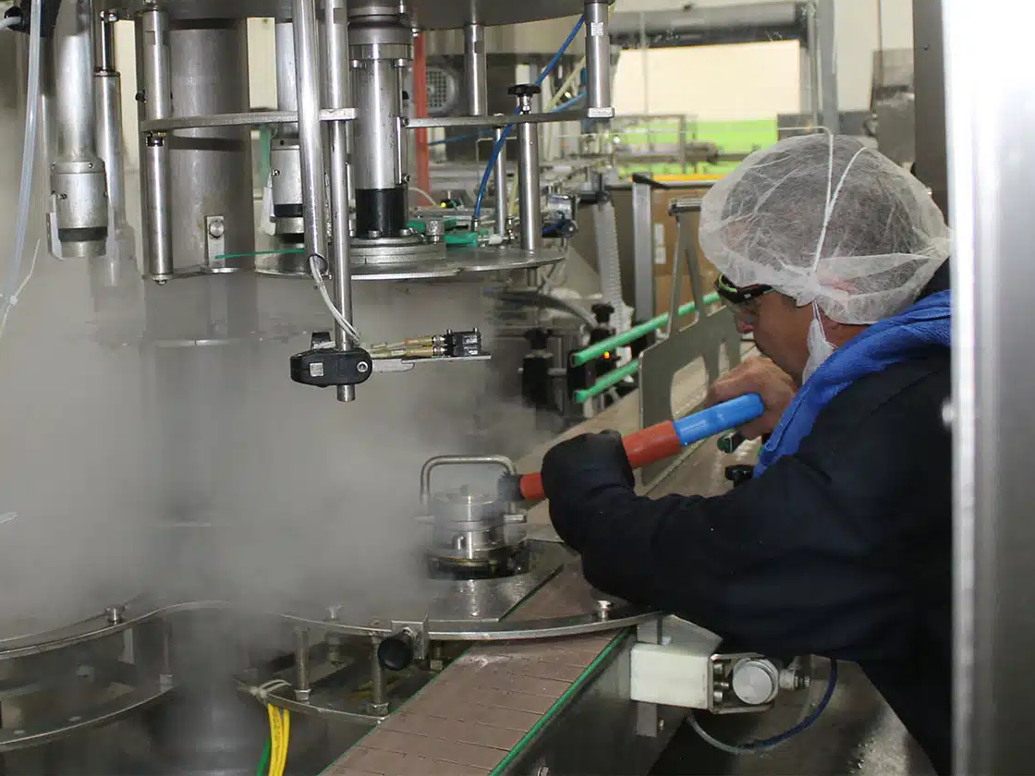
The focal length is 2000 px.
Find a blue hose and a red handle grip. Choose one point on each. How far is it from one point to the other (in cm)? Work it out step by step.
Blue hose: at (508, 128), depth ≈ 295.1 cm
Red handle grip: at (635, 454), depth ≈ 266.1 cm
Offset across the image ≈ 48.7 cm
Depth offset = 295.1 − 266.1 = 29.0 cm
Total distance = √(offset across the image² + depth offset²) = √(48.7² + 29.0²) = 56.7 cm
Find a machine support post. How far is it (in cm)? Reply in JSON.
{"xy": [155, 141], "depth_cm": 252.7}
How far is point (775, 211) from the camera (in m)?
2.502
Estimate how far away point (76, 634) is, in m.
2.384
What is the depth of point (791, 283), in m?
2.513
